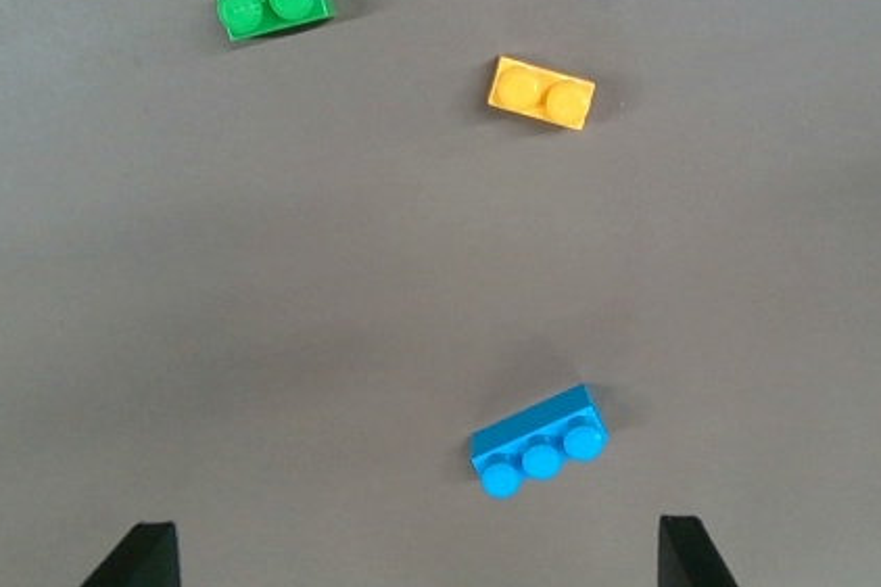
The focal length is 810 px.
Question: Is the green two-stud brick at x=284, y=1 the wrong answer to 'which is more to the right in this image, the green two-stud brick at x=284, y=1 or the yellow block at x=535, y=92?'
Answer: Yes

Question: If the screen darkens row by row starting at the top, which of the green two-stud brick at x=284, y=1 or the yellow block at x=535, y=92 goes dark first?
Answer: The green two-stud brick

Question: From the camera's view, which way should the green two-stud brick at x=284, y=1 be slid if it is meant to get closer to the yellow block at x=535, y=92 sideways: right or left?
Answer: Right

